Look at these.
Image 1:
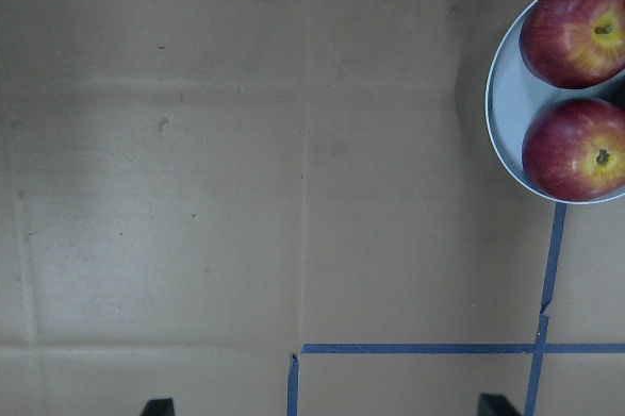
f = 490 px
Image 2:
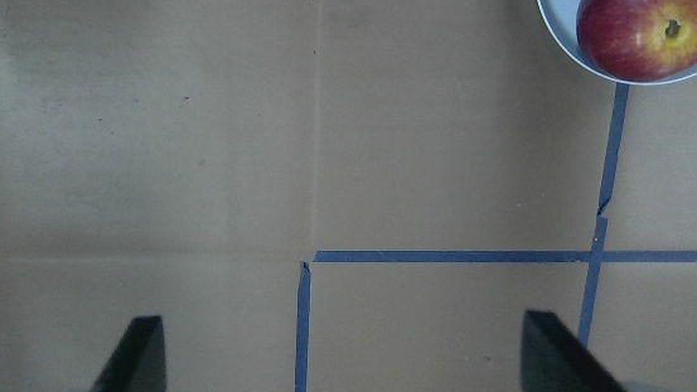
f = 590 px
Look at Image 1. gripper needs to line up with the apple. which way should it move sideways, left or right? right
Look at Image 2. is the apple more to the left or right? right
